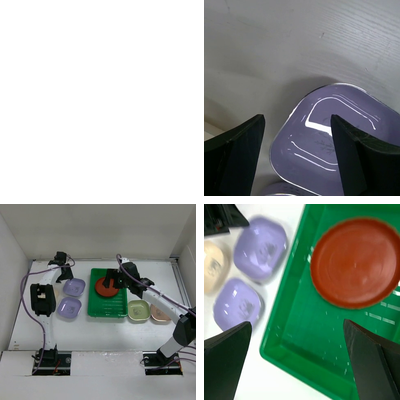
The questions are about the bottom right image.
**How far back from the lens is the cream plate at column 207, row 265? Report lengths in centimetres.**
50.7 centimetres

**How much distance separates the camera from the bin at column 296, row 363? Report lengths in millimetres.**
334 millimetres

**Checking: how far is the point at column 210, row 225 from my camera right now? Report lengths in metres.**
0.305 metres

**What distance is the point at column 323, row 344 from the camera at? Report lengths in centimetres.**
34.1 centimetres

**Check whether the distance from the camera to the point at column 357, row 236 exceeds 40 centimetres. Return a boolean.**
False

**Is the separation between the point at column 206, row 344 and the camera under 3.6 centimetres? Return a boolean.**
False

